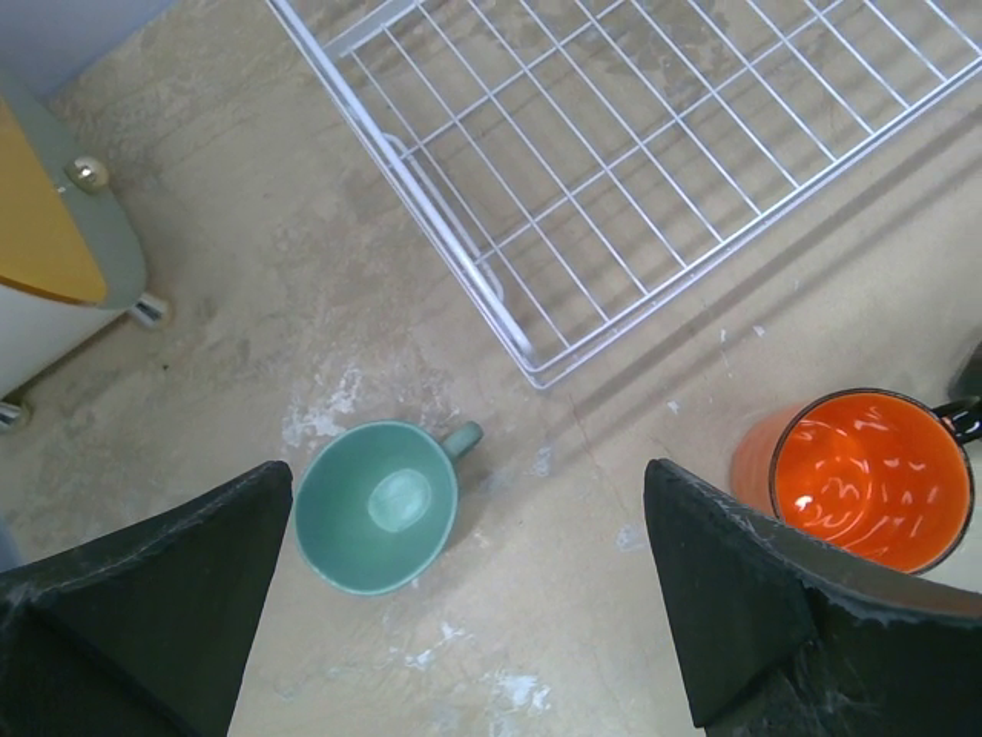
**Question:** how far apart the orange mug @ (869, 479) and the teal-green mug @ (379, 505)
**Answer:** 29.0 centimeters

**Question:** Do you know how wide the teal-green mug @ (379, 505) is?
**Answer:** 8.6 centimeters

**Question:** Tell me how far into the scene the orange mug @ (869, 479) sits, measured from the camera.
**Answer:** 33.8 centimeters

